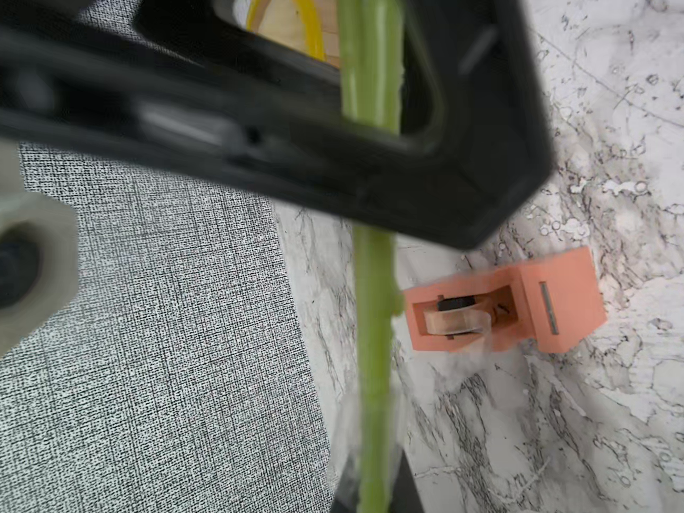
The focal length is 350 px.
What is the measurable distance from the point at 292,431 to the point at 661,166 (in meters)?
0.542

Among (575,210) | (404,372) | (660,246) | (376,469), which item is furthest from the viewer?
(404,372)

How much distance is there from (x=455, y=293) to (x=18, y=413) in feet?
1.664

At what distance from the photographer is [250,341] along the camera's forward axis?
55.2 cm

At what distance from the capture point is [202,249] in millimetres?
547

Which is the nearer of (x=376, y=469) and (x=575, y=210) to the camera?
(x=376, y=469)

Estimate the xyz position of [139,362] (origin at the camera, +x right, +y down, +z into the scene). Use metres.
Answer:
(-0.265, 0.131, 0.487)

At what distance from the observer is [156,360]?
1.626 feet

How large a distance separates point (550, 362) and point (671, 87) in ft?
0.509

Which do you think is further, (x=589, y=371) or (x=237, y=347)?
(x=237, y=347)

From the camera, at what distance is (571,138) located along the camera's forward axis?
19.1 cm

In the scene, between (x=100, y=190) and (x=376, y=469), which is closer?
(x=376, y=469)

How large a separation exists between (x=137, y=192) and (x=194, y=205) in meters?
0.074

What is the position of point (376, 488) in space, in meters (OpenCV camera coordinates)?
(0.007, 0.042, 0.067)

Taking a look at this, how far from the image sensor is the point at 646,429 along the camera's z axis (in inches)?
7.10

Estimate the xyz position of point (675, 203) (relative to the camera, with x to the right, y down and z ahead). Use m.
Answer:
(0.160, -0.024, 0.158)

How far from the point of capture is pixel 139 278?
0.505 m

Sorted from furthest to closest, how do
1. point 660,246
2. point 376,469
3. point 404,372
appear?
1. point 404,372
2. point 660,246
3. point 376,469

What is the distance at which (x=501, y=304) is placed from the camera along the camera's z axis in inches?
7.99

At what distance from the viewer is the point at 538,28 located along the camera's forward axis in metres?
0.197

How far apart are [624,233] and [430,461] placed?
0.258 m

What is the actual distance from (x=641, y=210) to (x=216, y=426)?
1.756 ft

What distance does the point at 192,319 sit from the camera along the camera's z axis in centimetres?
52.4
